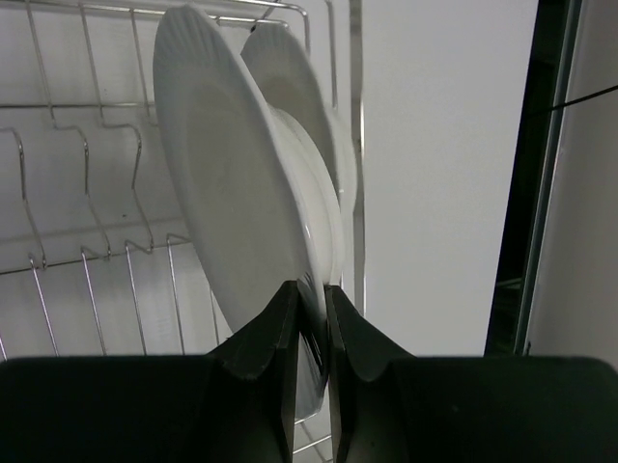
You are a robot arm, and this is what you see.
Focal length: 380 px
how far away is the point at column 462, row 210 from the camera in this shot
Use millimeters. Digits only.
496
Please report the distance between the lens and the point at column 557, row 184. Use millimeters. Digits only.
678
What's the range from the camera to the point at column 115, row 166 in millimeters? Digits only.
296
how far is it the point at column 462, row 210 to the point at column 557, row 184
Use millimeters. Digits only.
310
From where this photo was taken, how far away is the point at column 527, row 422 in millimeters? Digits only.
30
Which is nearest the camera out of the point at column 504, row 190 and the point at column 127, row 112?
point at column 127, row 112
